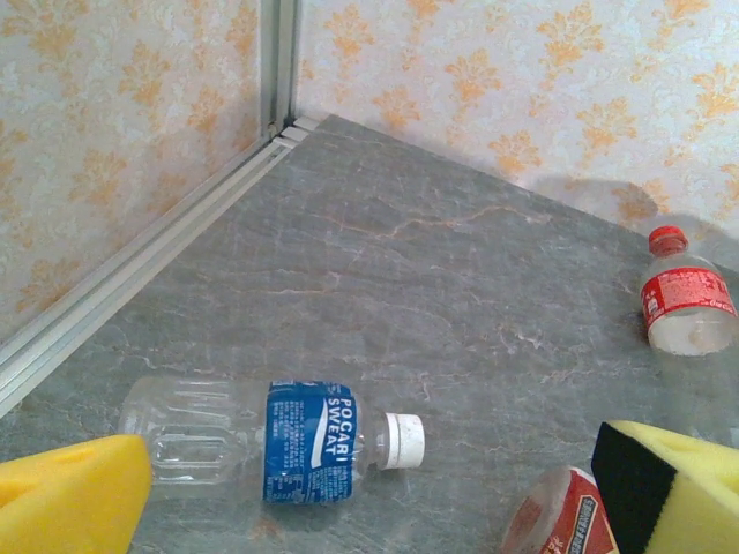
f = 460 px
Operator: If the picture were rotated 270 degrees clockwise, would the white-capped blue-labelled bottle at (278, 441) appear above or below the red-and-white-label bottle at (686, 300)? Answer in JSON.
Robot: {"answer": "below"}
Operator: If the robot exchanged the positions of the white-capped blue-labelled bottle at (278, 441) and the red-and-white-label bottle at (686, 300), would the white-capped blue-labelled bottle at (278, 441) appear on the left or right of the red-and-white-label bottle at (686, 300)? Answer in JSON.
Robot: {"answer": "right"}
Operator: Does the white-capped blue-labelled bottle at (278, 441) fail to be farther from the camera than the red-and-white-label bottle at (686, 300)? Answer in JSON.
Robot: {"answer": "yes"}
